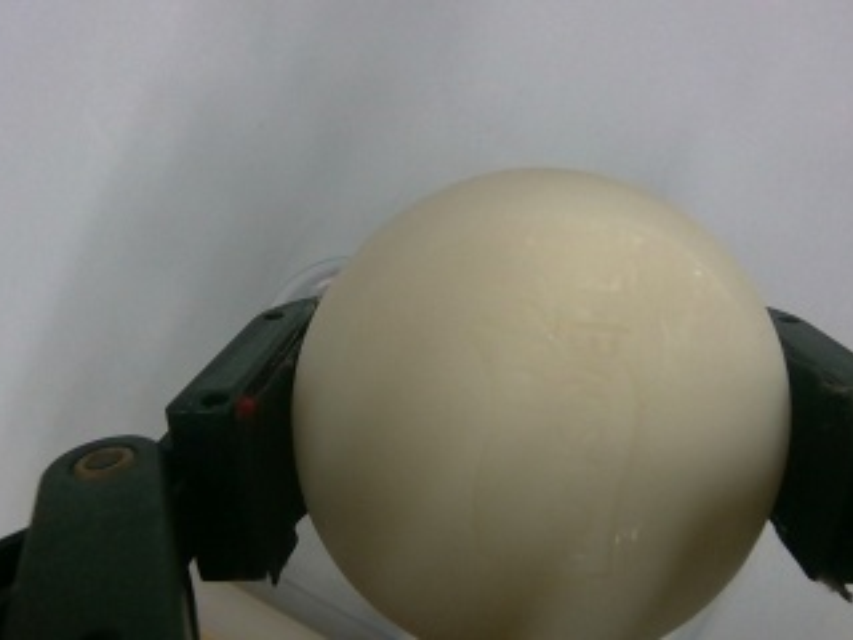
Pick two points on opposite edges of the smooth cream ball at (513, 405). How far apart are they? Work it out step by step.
Actual span ≈ 6.6 cm
Edges: (294, 405), (787, 405)
Apparent span = 787 − 294 = 493 px
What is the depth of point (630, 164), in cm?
15.3
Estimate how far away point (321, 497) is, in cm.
7.7
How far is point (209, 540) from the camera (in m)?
0.072
